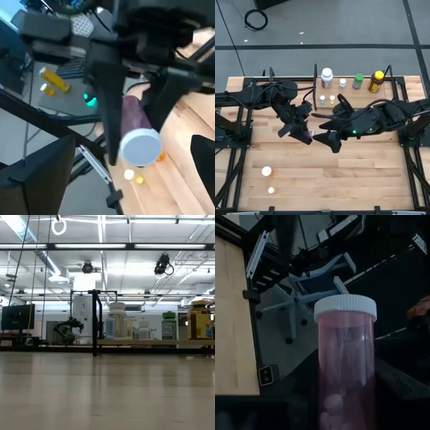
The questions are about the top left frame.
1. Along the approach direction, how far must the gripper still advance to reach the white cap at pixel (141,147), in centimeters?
1.3 cm
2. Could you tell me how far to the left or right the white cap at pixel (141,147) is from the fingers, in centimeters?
Right 0.6 cm
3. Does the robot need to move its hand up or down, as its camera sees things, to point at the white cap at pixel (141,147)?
Down
